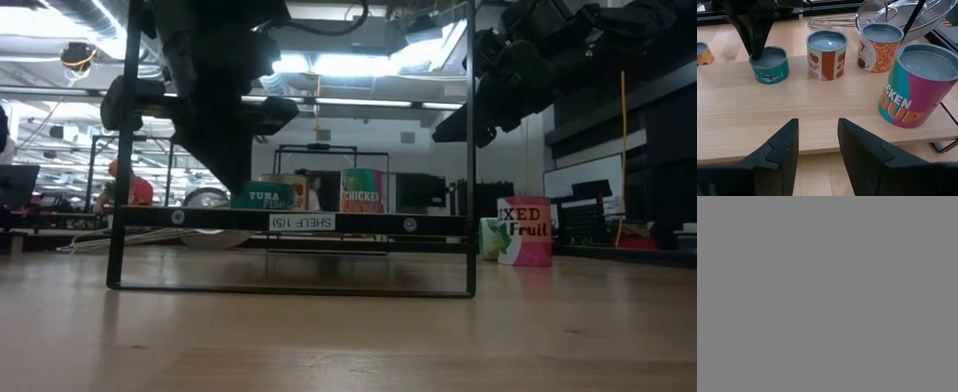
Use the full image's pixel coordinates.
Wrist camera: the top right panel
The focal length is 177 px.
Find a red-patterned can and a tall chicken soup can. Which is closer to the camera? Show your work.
Red-patterned can: pixel (826, 54), depth ≈ 25.8 cm
Tall chicken soup can: pixel (921, 84), depth ≈ 17.7 cm
Compare the depths: 17.7 < 25.8
Closer: tall chicken soup can
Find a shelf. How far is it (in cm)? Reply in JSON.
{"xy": [794, 114], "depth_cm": 25.6}
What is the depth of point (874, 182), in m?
0.065
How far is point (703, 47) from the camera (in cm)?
42.1
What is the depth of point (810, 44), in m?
0.277
